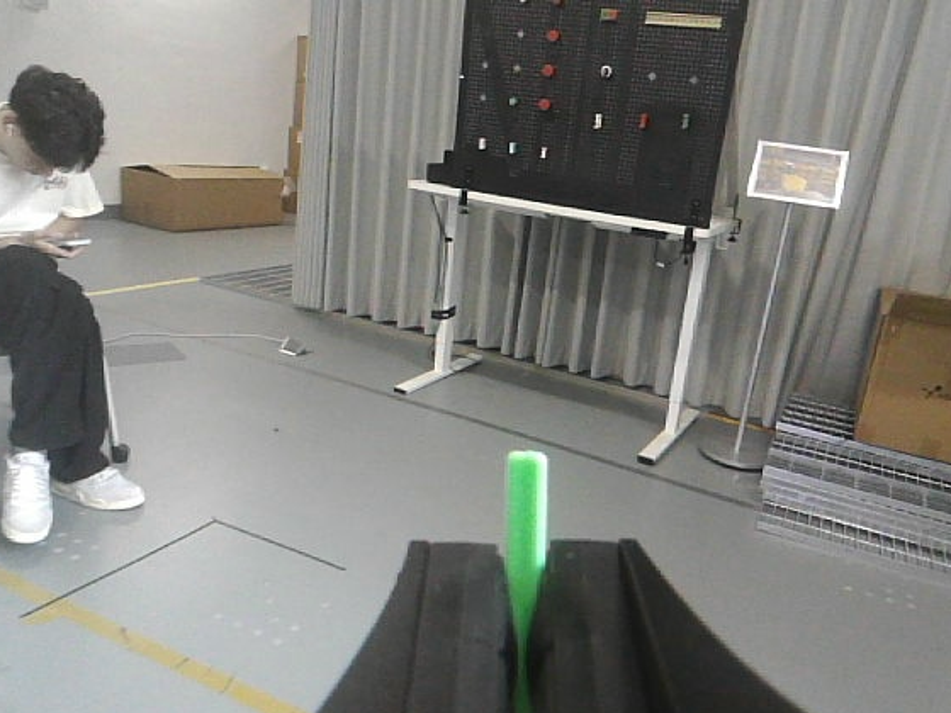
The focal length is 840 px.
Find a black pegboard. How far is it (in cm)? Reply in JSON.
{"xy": [600, 87], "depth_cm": 279.9}
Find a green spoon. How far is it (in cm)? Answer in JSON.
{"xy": [523, 511], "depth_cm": 10.2}
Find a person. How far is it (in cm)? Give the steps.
Location: (39, 255)
Endpoints: (25, 68), (71, 500)
Size in the image = √((71 − 25)² + (500 − 68)²) = 434 px
Real size ≈ 107.1 cm
Depth = focal length × real size ÷ size in the image = 840 × 107.1 ÷ 434 = 207.3 cm
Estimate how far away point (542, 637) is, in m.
0.093
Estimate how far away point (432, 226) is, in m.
4.000
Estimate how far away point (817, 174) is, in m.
2.736
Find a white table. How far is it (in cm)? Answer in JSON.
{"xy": [566, 211], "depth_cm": 291.3}
